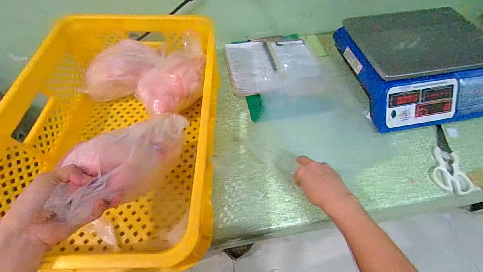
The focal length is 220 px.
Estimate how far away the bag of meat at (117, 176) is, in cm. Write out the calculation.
Endpoints: (45, 206), (184, 137)
Physical size ≈ 23.1 cm
Apparent size = √((184 − 45)² + (206 − 137)²) = 155 px
Depth = focal length × physical size / apparent size = 220 × 23.1 / 155 = 32.8 cm
